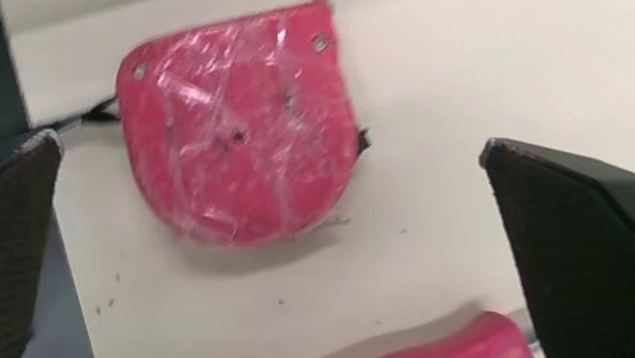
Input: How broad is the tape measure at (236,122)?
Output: 2.2 in
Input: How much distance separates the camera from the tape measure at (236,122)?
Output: 5.8 in
